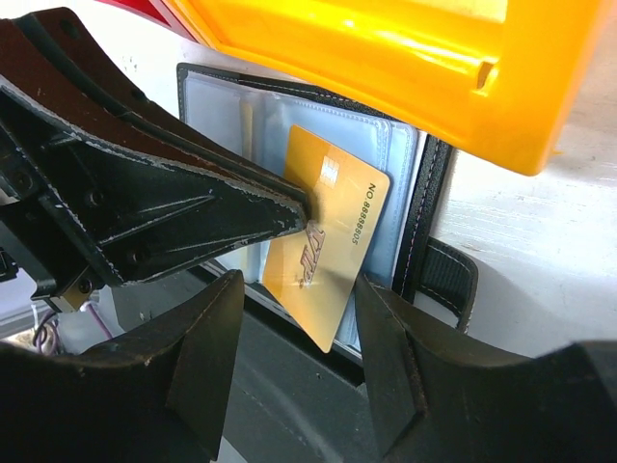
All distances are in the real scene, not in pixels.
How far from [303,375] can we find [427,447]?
14.4 centimetres

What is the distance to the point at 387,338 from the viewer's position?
3.66 inches

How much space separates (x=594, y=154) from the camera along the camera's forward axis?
9.2 cm

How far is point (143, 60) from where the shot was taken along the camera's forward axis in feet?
0.79

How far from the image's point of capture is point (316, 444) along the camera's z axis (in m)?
0.21

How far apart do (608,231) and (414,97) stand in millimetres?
60

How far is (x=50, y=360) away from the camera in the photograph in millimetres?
40

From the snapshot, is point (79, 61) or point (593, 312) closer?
point (593, 312)

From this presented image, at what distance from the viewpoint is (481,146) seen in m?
0.08

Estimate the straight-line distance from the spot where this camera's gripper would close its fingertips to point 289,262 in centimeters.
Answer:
2.6

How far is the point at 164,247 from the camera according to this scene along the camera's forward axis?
0.16 m

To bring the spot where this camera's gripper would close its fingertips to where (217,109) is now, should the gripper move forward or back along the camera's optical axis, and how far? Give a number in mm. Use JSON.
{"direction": "forward", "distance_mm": 40}

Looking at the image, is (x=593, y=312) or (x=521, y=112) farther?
(x=593, y=312)

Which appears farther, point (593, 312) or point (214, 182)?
point (214, 182)

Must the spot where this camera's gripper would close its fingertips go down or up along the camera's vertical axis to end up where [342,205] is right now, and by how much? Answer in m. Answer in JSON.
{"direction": "up", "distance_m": 0.028}

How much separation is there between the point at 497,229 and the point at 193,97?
0.17 m

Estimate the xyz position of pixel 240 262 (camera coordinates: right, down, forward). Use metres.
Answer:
(-0.036, 0.018, 0.209)

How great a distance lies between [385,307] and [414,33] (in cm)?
6.6

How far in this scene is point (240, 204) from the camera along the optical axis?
0.15 metres

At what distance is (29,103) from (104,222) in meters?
0.05

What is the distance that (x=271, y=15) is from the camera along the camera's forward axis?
0.313 feet

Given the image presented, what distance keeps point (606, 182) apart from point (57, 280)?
178 mm

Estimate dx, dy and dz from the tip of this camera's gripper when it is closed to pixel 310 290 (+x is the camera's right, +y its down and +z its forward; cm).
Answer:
(0.5, 0.8, 1.9)

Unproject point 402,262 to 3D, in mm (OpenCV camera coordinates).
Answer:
(34, 11, 133)

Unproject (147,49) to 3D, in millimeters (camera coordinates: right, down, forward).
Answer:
(-97, -111, 231)

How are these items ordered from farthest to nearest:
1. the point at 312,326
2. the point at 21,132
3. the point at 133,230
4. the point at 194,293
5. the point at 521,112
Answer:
the point at 194,293 → the point at 312,326 → the point at 133,230 → the point at 21,132 → the point at 521,112

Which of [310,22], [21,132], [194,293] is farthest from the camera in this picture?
[194,293]
